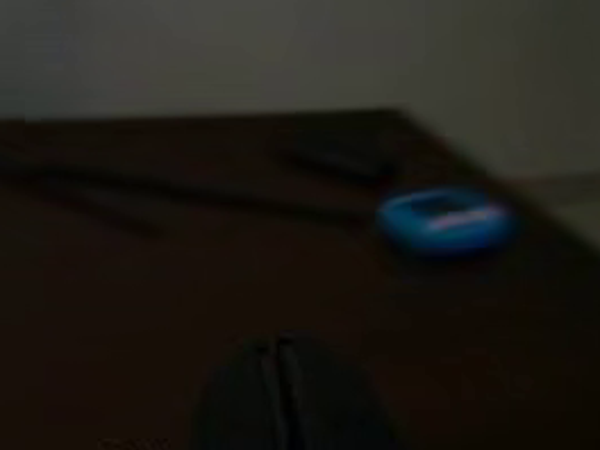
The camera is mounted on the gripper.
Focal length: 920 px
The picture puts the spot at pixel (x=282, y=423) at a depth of 3.4 inches.
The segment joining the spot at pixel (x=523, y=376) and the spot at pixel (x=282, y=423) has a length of 14.7 inches.
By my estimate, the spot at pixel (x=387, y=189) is 24.9 inches from the camera.
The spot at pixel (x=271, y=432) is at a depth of 3.3 inches.
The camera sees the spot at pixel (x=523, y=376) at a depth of 17.3 inches.
